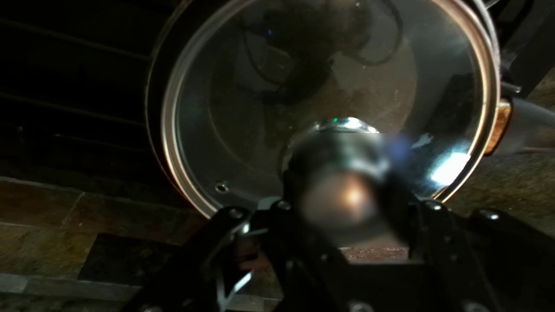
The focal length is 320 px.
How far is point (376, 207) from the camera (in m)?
0.146
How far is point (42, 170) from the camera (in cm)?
32.1
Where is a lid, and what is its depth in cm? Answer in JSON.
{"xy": [289, 64], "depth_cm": 16.1}
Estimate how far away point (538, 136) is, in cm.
19.1
